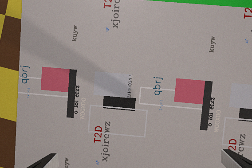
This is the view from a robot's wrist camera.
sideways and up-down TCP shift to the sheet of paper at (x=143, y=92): right 0.4 centimetres and up 3.8 centimetres
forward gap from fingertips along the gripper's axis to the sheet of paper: 4.0 centimetres
